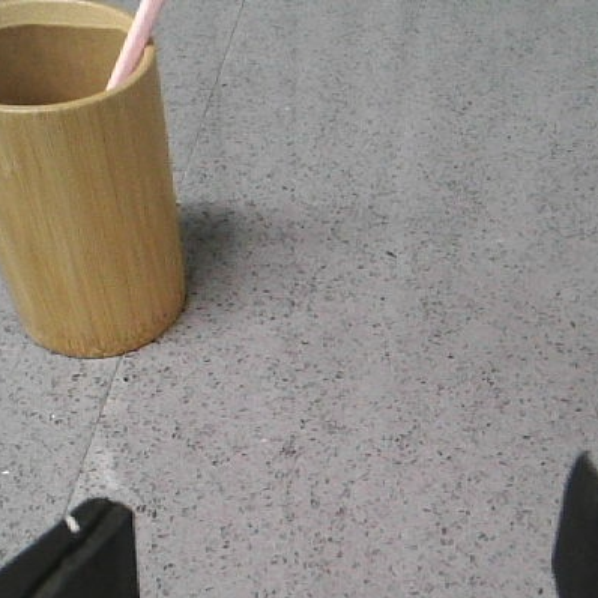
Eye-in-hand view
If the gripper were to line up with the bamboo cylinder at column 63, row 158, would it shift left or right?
left

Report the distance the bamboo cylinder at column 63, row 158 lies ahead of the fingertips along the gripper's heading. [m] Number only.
0.172

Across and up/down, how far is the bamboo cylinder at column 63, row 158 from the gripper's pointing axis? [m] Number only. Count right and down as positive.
-0.098, -0.040

